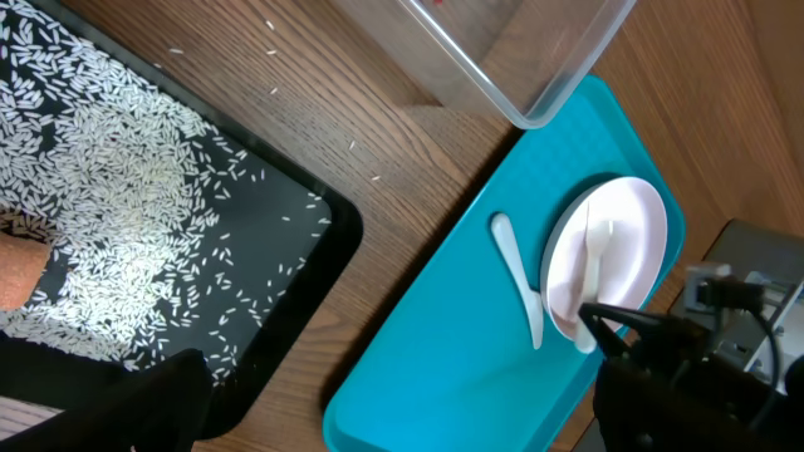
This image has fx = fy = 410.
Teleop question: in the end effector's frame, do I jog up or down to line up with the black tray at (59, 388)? Down
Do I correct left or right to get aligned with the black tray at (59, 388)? Left
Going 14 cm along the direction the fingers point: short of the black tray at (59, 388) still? No
